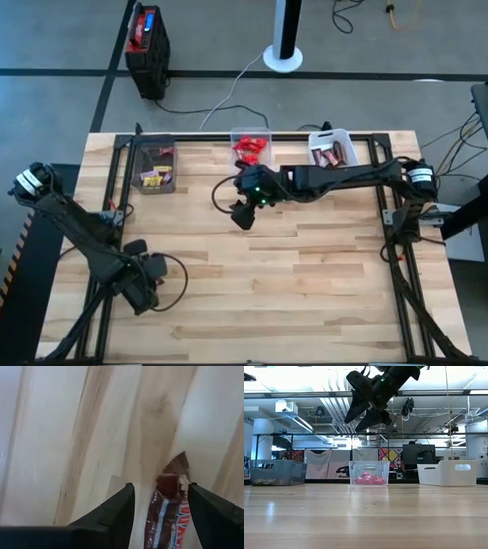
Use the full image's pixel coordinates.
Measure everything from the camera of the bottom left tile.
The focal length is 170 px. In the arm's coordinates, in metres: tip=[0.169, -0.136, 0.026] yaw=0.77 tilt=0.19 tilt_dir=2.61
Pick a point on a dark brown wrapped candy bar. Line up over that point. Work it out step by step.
Dark brown wrapped candy bar: pixel (167, 514)
Where the gripper would land: (161, 483)
Error right in the image: about 0.005 m
Error up in the image: about -0.024 m
Image right, in the arm's axes = (cos(yaw), sin(yaw)) = (cos(0.77), sin(0.77)) = (0.718, 0.696)
Image up, in the arm's axes = (-sin(yaw), cos(yaw)) = (-0.696, 0.718)
Move = error right * image right + error up * image up = 0.005 * (0.718, 0.696) + (-0.024) * (-0.696, 0.718) = (0.020, -0.014) m
New position = tip + move = (0.169, -0.136) + (0.020, -0.014) = (0.189, -0.150) m
Length of the move = sqrt(0.020^2 + (-0.014)^2) = 0.024 m
Lined up before the move (within 0.02 m)? 0.024 >= 0.02, so no
